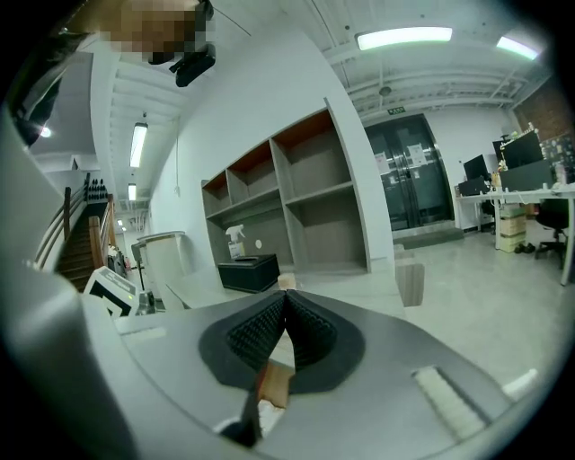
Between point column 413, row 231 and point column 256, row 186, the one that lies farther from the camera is point column 413, row 231.
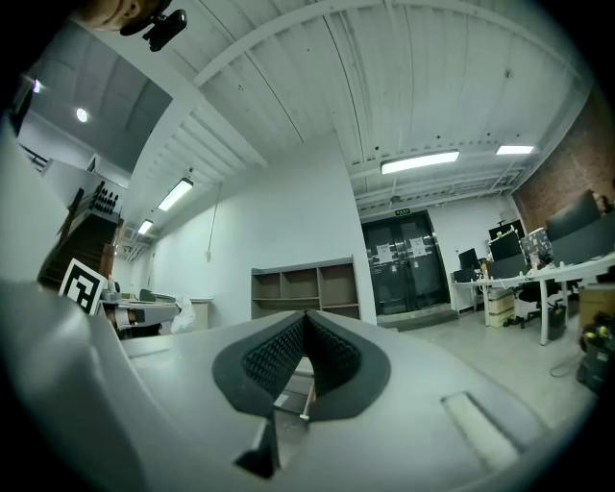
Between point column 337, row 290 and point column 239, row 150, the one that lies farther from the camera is point column 239, row 150.
